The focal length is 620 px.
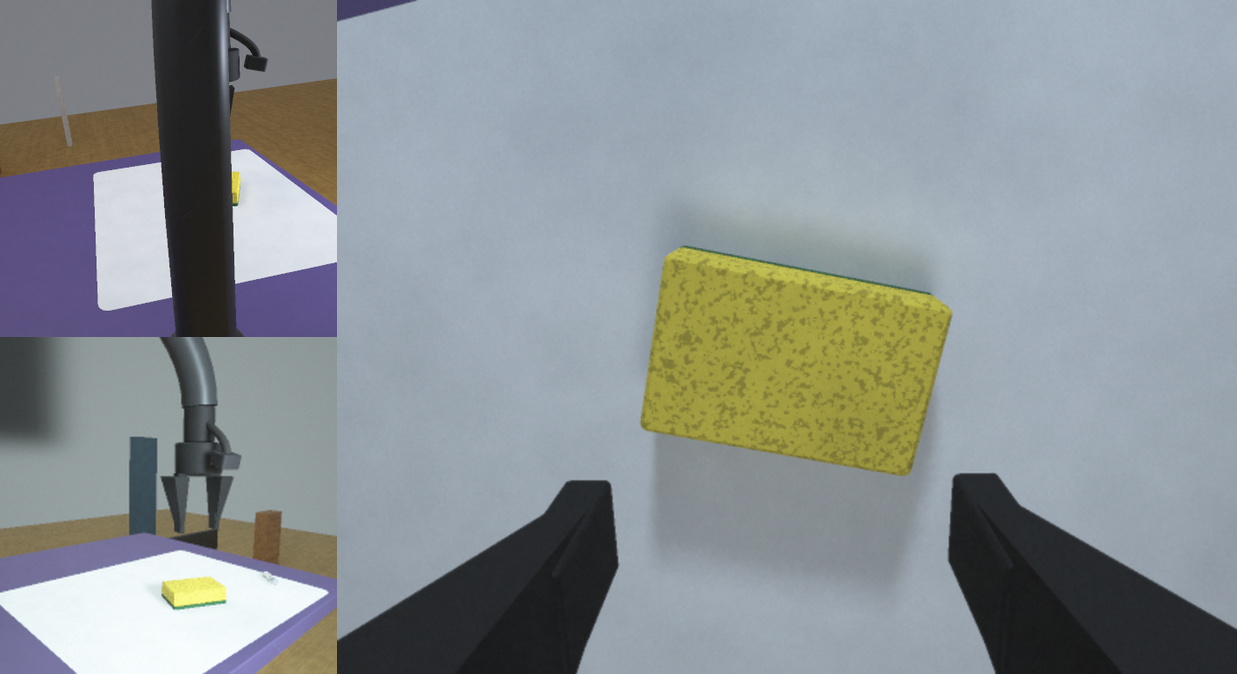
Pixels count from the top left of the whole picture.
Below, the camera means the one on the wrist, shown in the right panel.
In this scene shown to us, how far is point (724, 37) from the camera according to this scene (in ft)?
0.734

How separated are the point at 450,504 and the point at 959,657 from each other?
9.42 inches

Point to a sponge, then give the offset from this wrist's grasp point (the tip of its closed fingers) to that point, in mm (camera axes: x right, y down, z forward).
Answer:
(792,361), offset (3, -29, 96)

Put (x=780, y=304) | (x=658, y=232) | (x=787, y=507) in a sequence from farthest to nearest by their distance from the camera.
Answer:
(x=787, y=507), (x=658, y=232), (x=780, y=304)

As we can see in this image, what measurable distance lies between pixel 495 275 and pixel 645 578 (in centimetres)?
14.7

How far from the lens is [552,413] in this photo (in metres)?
0.258

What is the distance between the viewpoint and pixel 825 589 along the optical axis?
27.9 centimetres

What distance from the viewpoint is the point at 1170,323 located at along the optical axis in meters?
0.250

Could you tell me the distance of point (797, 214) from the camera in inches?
9.41

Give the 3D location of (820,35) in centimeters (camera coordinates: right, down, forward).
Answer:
(1.2, -10.9, 22.4)

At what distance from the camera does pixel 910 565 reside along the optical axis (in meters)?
0.276

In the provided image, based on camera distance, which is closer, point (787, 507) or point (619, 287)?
point (619, 287)

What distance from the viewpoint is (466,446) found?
0.262m

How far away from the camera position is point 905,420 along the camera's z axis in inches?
8.96

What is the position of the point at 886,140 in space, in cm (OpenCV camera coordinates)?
(3.7, -7.4, 23.3)

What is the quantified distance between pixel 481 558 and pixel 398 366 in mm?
197

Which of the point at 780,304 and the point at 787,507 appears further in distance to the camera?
the point at 787,507

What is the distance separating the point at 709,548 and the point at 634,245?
13.5 centimetres
